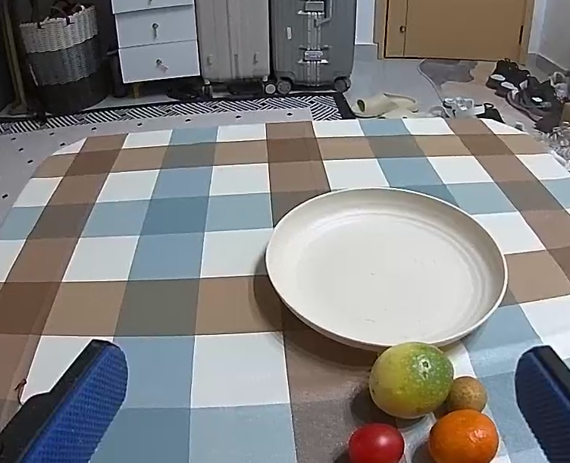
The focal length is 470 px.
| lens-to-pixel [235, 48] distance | 7 ft |
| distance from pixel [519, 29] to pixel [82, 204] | 10 ft |
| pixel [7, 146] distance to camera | 6 ft |
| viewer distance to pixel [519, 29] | 9 ft |
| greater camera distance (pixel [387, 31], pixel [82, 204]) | pixel [387, 31] |
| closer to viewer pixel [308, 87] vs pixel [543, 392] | pixel [543, 392] |
